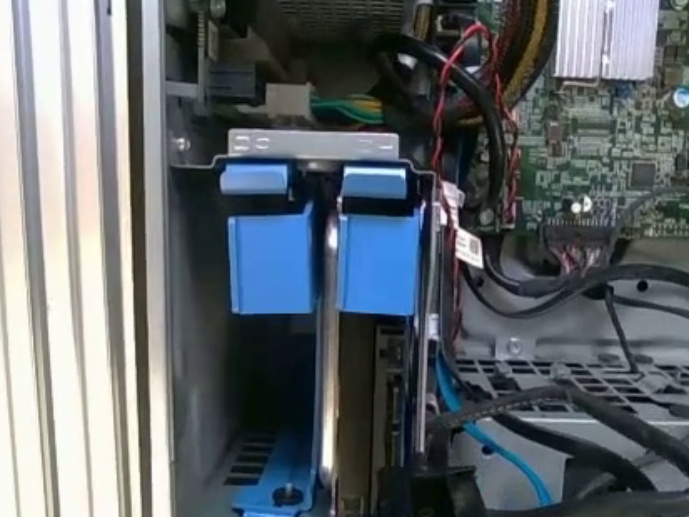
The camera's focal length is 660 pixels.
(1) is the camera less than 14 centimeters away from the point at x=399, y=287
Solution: no
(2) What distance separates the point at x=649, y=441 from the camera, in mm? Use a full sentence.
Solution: In this image, the depth of the point at x=649, y=441 is roughly 216 millimeters.
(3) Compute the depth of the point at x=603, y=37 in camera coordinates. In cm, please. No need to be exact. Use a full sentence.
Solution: Relative to the camera, the point at x=603, y=37 sits at a depth of 29 centimeters.
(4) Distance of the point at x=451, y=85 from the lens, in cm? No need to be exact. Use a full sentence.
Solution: The depth of the point at x=451, y=85 is 25 centimeters.
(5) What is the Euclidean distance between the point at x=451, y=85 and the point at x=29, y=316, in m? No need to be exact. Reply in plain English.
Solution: Straight-line distance, the point at x=451, y=85 to the point at x=29, y=316: 0.23 meters.
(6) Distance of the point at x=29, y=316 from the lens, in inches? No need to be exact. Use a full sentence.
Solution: Relative to the camera, the point at x=29, y=316 sits at a depth of 13 inches.
